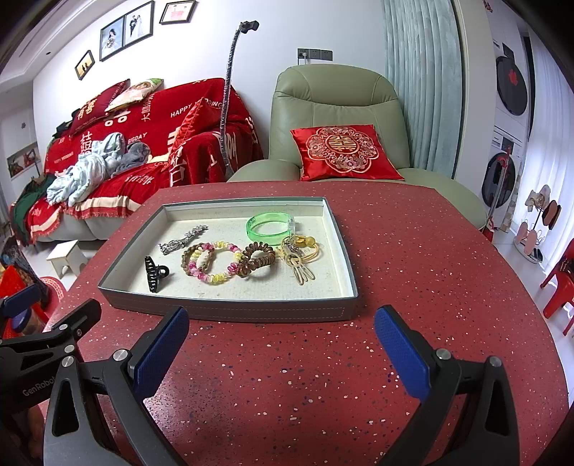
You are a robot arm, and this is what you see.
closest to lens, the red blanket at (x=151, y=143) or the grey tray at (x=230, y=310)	The grey tray
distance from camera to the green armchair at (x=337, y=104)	98.8 centimeters
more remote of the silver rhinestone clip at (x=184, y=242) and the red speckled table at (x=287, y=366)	The silver rhinestone clip
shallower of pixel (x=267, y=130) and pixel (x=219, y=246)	Pixel (x=219, y=246)
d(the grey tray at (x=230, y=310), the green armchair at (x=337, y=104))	119.2 centimeters
